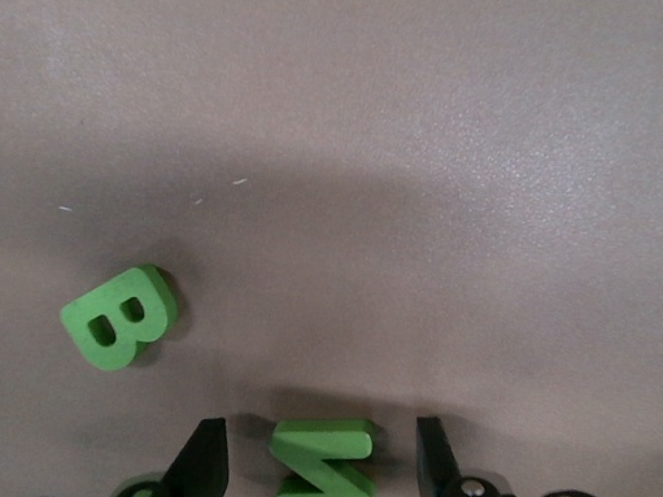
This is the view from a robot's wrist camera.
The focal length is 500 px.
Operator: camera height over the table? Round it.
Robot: 15 centimetres
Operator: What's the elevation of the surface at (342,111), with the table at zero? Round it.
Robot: 0 centimetres
